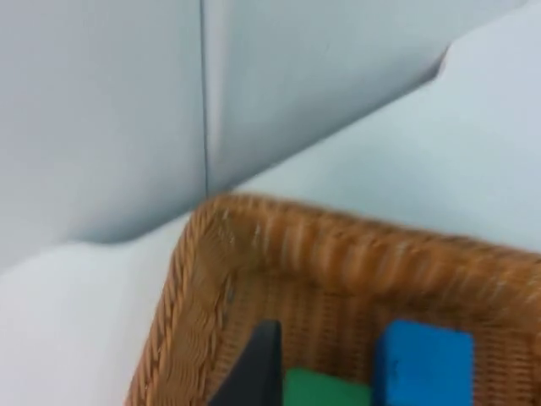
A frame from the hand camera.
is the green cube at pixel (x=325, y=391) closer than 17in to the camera yes
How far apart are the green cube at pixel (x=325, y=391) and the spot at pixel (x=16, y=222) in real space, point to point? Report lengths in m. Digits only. 0.228
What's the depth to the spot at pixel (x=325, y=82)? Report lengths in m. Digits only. 0.452
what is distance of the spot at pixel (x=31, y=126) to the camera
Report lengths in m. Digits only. 0.293
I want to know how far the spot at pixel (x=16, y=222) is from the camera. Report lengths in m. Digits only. 0.348
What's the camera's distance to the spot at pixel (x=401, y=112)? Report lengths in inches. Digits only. 19.3
